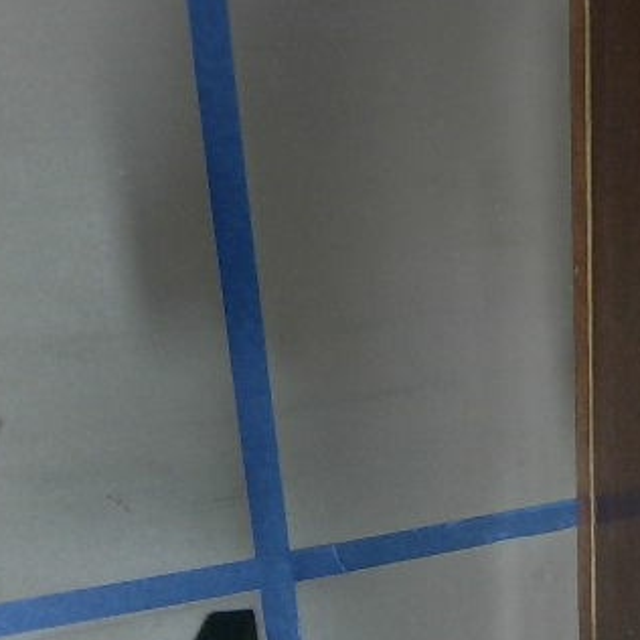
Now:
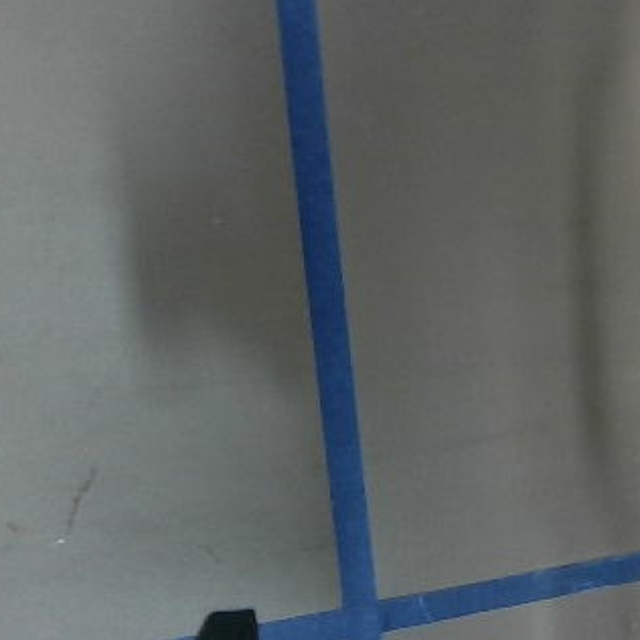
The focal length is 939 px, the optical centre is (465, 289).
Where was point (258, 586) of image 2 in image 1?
[169, 536]
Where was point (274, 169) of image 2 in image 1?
[181, 120]
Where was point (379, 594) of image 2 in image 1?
[292, 544]
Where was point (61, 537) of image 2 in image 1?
out of view
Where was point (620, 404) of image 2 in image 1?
[533, 359]
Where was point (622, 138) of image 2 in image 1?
[534, 95]
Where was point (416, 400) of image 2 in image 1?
[328, 353]
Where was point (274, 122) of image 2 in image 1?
[180, 73]
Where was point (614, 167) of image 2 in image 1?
[526, 123]
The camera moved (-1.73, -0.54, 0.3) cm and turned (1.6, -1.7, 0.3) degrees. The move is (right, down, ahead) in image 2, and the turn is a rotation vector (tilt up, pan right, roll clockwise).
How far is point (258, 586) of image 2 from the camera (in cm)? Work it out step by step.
Match in image 1: (169, 536)
Lens distortion: small
Without the rotation = (169, 536) rotated by (-1.6, 1.7, -0.3) degrees = (199, 563)
Shift in x = 199 - 258 = -59 px
Pixels from centre = 199 - 465 = -266 px
Depth = (focal length × move right - pixels from centre × move ahead) / shift = (939 × (-1.73) - (-266) × 0.3) / (-59) = (-1624.47 - (-79.8)) / (-59) = -1544.67 / (-59) = 26.2 cm
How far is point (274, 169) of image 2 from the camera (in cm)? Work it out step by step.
Match in image 1: (181, 120)
Lens distortion: small
Without the rotation = (181, 120) rotated by (-1.6, 1.7, -0.3) degrees = (212, 150)
Shift in x = 212 - 274 = -62 px
Pixels from centre = 212 - 465 = -253 px
Depth = (focal length × move right - pixels from centre × move ahead) / shift = (939 × (-1.73) - (-253) × 0.3) / (-62) = (-1624.47 - (-75.9)) / (-62) = -1548.57 / (-62) = 25.0 cm
